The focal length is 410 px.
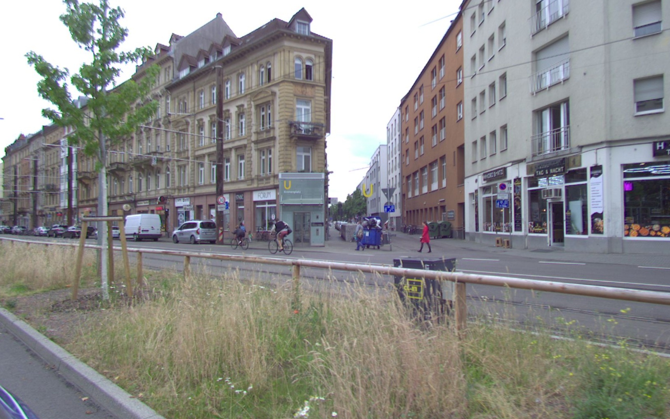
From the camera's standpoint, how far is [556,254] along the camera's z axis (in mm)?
17549

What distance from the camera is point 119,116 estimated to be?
7.59 m

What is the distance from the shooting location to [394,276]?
11.2m

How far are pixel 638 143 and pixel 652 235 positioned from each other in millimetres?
3578

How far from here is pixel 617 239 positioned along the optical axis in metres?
16.3

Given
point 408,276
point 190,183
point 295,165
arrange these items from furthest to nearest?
point 190,183, point 295,165, point 408,276

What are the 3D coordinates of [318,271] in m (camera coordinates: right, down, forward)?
(-0.50, 1.83, 12.47)

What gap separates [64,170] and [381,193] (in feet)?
179

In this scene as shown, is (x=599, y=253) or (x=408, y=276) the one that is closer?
(x=408, y=276)

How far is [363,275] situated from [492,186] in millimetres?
17559

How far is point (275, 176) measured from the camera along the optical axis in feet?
104

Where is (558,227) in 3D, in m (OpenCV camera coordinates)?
(11.62, 0.89, 20.96)

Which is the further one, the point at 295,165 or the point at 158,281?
the point at 295,165

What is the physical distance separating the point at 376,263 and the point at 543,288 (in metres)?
6.99

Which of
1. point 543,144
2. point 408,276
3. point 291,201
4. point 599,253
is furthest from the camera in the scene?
point 291,201

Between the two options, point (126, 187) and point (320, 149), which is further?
point (126, 187)

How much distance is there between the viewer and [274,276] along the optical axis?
1144 centimetres

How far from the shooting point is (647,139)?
1568 cm

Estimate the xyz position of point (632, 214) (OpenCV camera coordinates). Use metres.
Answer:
(12.02, 0.21, 16.20)

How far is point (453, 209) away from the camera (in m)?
34.0

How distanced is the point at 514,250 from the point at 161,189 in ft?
124

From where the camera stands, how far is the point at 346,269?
13139 millimetres

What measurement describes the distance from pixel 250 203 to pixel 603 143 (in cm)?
2506
